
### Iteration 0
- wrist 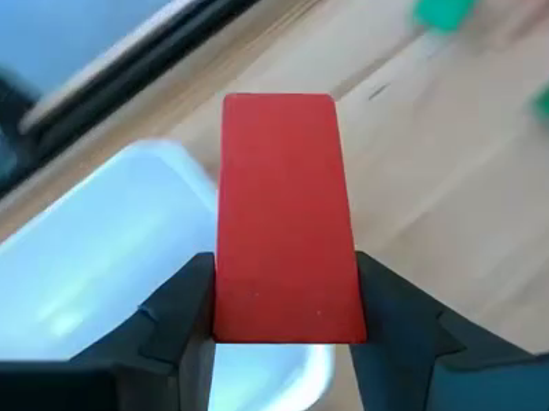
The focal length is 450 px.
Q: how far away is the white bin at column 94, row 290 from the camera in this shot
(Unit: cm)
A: Looks like 27.2 cm.
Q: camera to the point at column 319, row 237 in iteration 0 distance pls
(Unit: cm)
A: About 9.6 cm from the camera.
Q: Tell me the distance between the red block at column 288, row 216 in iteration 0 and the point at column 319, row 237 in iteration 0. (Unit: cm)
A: About 0.8 cm apart.

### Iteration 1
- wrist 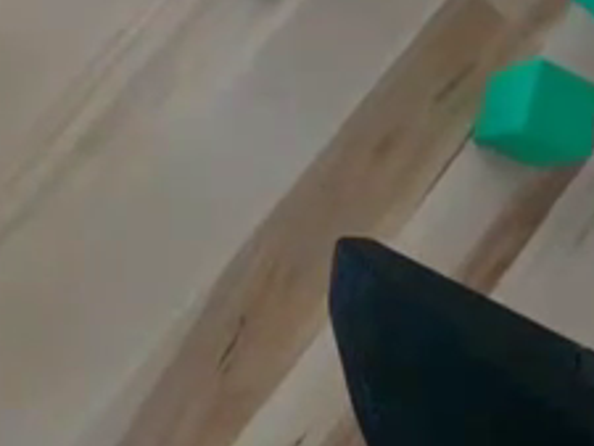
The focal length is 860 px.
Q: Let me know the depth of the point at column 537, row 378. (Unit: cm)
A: I'd say 7.8 cm.

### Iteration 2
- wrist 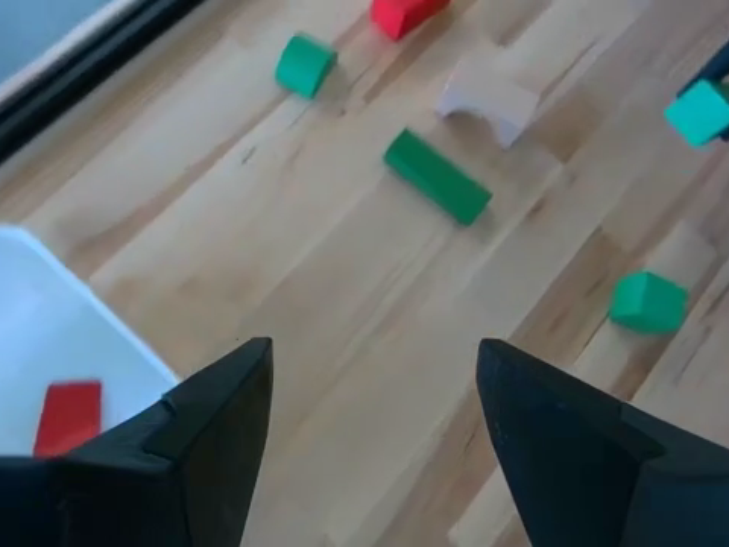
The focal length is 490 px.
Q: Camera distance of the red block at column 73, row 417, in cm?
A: Somewhere near 26.9 cm.
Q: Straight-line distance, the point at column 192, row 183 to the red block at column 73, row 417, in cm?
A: Roughly 16.0 cm in a straight line.
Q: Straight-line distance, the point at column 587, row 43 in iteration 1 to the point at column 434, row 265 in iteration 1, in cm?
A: Roughly 12.2 cm in a straight line.

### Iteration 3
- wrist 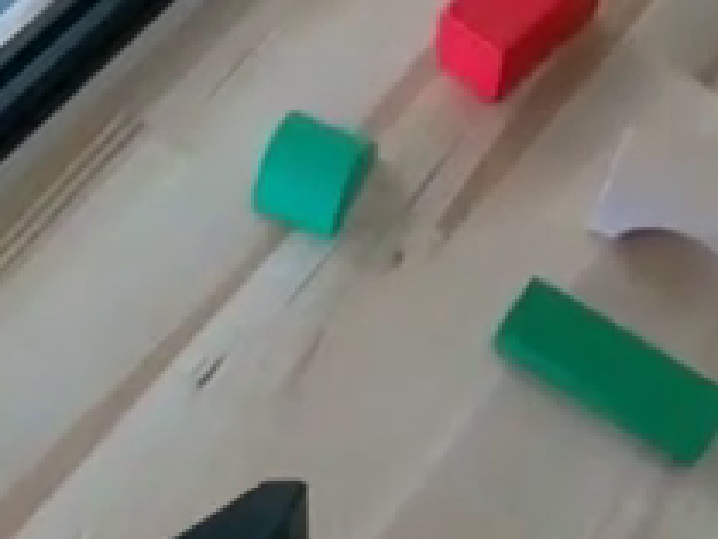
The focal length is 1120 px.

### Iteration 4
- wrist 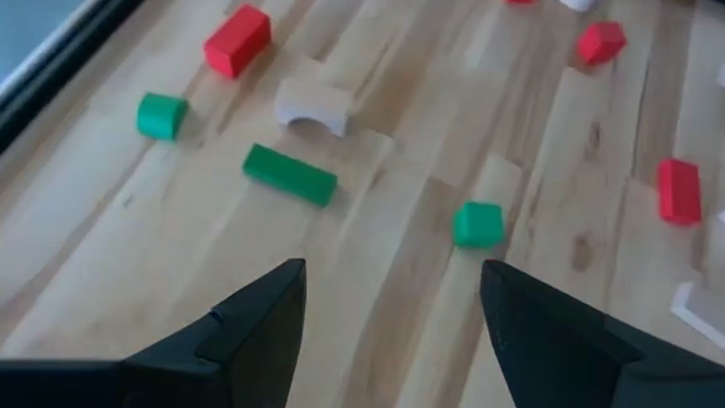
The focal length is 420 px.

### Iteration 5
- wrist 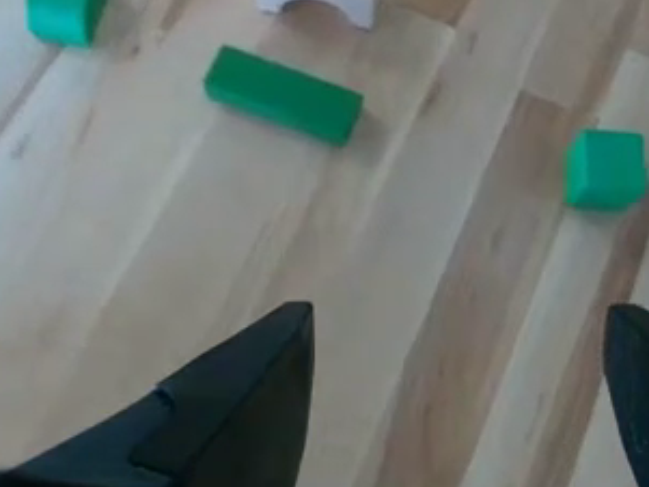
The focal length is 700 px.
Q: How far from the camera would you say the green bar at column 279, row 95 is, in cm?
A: Estimated at 34.6 cm.
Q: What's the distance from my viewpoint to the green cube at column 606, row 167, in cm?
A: That's 31.2 cm.
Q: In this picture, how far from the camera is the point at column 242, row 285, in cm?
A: I'd estimate 33.4 cm.
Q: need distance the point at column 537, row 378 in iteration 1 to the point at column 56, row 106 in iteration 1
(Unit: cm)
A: Just about 25.2 cm.
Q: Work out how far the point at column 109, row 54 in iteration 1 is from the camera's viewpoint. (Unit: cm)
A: It's about 31.0 cm away.
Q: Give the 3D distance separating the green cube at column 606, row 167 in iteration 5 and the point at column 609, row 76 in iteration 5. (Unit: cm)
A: I get 7.3 cm.
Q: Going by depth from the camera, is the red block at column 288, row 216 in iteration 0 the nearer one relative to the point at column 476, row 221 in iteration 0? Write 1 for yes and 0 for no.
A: 1
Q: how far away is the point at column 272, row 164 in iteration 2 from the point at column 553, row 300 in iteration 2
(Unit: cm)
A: Close to 21.3 cm.
